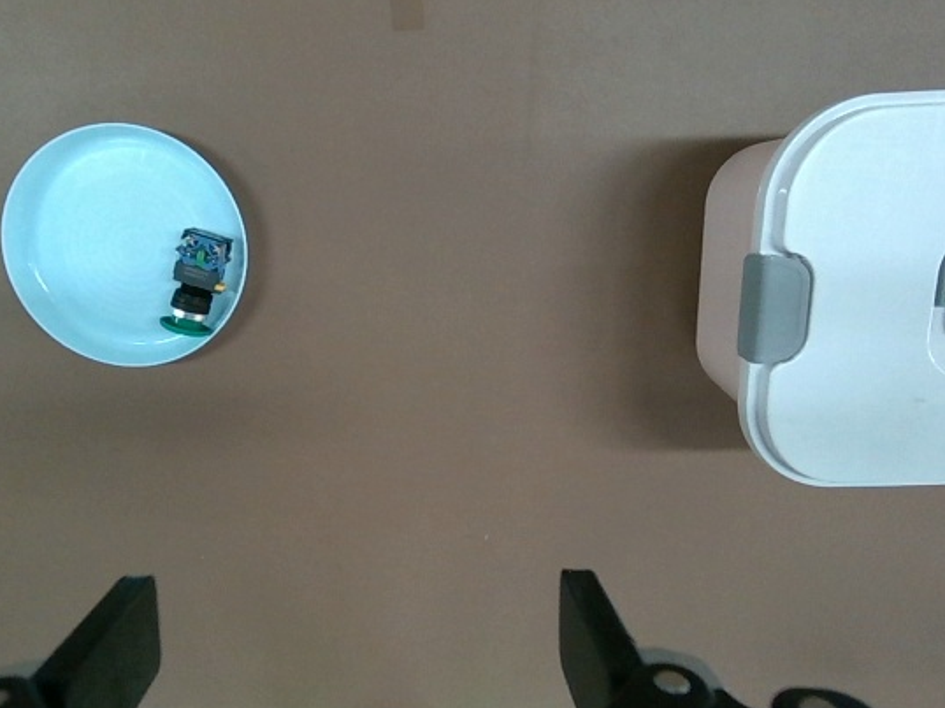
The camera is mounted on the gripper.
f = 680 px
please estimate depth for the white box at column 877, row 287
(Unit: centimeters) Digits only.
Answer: 39.0
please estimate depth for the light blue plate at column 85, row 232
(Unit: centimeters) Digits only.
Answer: 52.4
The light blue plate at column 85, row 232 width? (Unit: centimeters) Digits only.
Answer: 18.7
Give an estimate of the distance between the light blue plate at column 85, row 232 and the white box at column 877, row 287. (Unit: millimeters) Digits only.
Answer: 540
